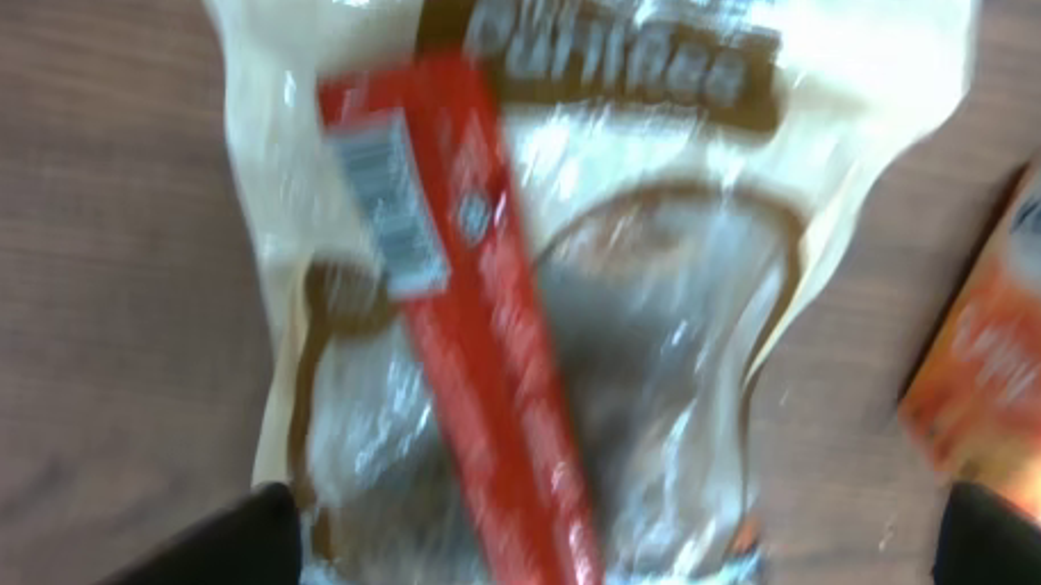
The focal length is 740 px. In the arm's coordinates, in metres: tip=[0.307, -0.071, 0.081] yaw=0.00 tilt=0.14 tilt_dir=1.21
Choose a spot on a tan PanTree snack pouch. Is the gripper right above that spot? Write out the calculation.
Tan PanTree snack pouch: pixel (709, 12)
Going straight down, the gripper lands at: (590, 341)
Error right in the picture: about 0.023 m
Error up in the picture: about 0.063 m
Picture right, in the arm's axes = (cos(yaw), sin(yaw)) = (cos(0.00), sin(0.00)) = (1.000, 0.000)
Picture up, in the arm's axes = (-sin(yaw), cos(yaw)) = (0.000, 1.000)
Move = error right * picture right + error up * picture up = 0.023 * (1.000, 0.000) + 0.063 * (0.000, 1.000) = (0.023, 0.063) m
Target = tip + move = (0.307, -0.071) + (0.023, 0.063) = (0.330, -0.008) m
Distance to move = sqrt(0.023^2 + 0.063^2) = 0.067 m
Lined up (within 0.02 m)? 0.067 >= 0.02, so no
